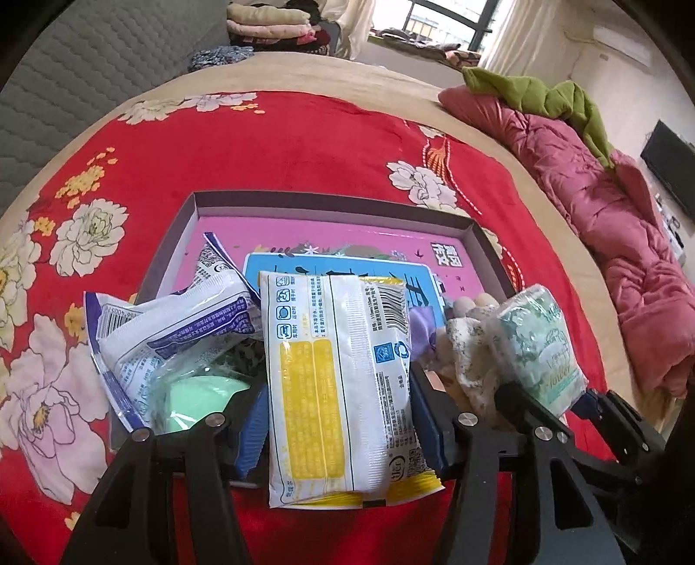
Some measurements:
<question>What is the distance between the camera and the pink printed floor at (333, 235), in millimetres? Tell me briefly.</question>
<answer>In this image, the depth of the pink printed floor at (333, 235) is roughly 247 mm.</answer>
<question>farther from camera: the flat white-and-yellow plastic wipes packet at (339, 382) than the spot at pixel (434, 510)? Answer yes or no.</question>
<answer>No.</answer>
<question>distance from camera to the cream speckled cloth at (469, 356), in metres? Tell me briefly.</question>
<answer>The depth of the cream speckled cloth at (469, 356) is 0.131 m.</answer>
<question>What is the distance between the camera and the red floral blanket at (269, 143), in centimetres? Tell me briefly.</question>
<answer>The z-distance from the camera to the red floral blanket at (269, 143) is 31.1 cm.</answer>
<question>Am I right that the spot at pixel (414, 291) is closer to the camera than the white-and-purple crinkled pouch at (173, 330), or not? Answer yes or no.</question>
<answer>No.</answer>
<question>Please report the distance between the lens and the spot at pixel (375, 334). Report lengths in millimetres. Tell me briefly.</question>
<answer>The spot at pixel (375, 334) has a depth from the camera of 114 mm.</answer>
